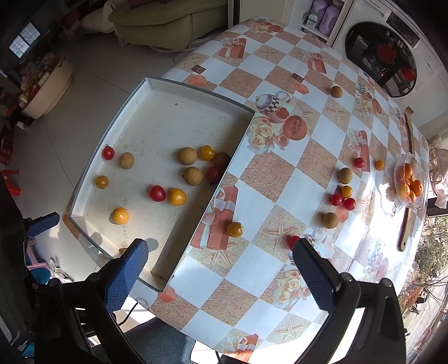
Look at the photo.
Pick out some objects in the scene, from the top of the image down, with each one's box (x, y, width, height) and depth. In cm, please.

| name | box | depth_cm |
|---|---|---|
| white shallow box | [69, 78, 185, 213] | 24.6 |
| red cherry tomato | [102, 145, 13, 15] | 23.9 |
| yellow cherry tomato | [200, 145, 16, 16] | 23.4 |
| red cherry tomato | [354, 157, 11, 12] | 23.0 |
| red cherry tomato | [206, 166, 17, 18] | 22.9 |
| red cherry tomato | [149, 185, 17, 17] | 22.6 |
| yellow cherry tomato | [340, 185, 13, 14] | 22.4 |
| yellow cherry tomato | [169, 188, 17, 18] | 22.4 |
| red cherry tomato | [330, 193, 13, 13] | 22.2 |
| red cherry tomato | [343, 198, 13, 13] | 21.9 |
| orange fruit | [227, 222, 16, 16] | 22.3 |
| red cherry tomato | [287, 235, 13, 16] | 23.0 |

